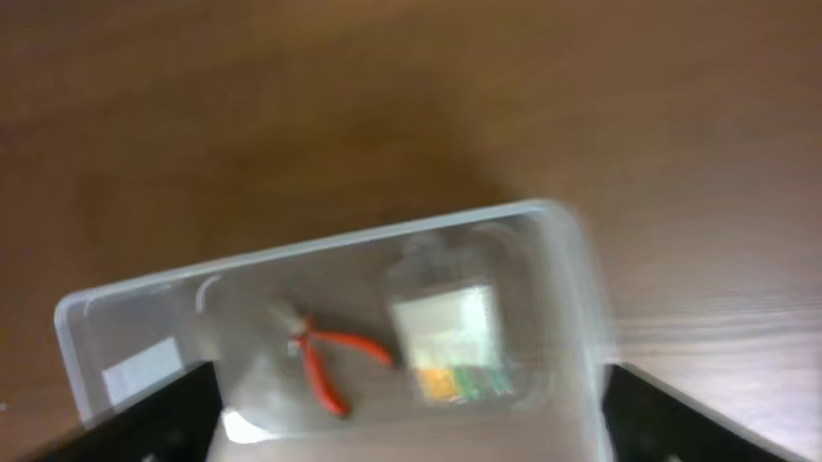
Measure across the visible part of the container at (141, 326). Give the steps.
Physical span ≈ 36.9 cm
Edges: (57, 330), (608, 330)
Apparent span = 608 − 57 = 551 px
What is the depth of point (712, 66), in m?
0.261
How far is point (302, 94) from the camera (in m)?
0.313
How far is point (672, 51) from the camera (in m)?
0.264
